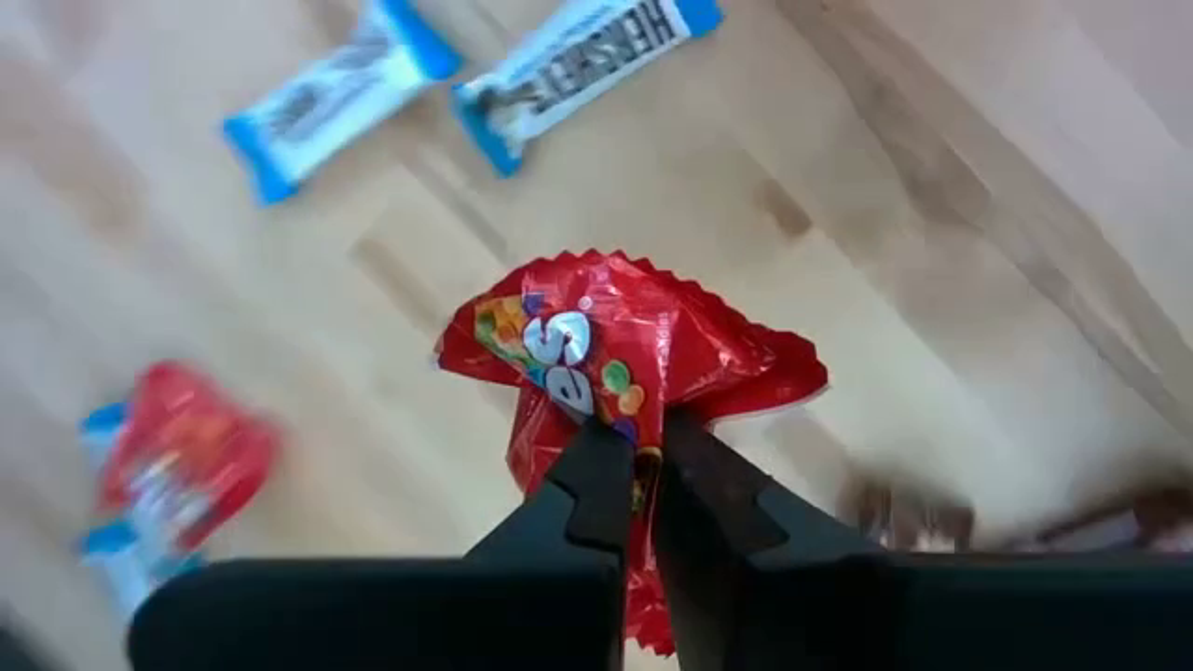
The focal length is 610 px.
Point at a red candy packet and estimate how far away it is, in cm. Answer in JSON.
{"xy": [189, 463], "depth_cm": 25.2}
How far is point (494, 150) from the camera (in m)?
0.204
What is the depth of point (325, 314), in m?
0.244
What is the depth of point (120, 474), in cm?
26.1
